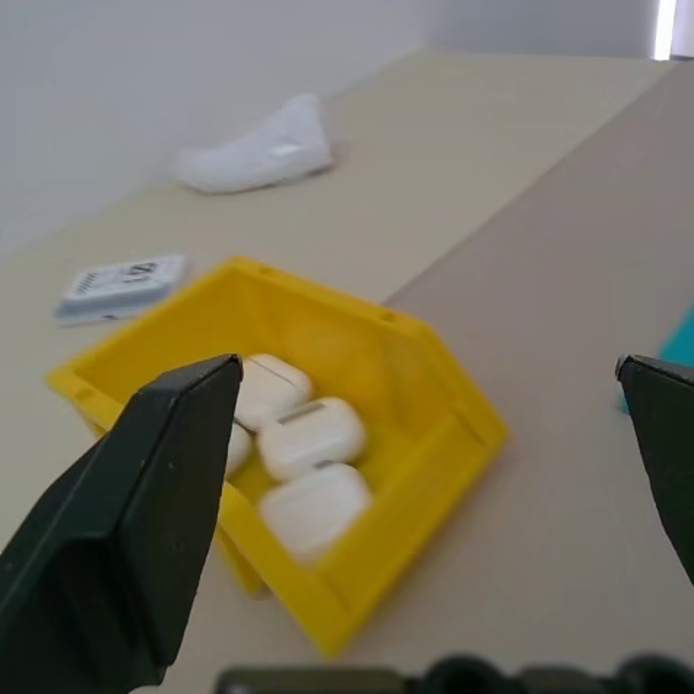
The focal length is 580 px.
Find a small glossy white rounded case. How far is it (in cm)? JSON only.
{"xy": [322, 431], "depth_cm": 26.7}
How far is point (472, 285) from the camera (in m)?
0.384
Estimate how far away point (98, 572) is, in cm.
6.1
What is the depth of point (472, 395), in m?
0.240
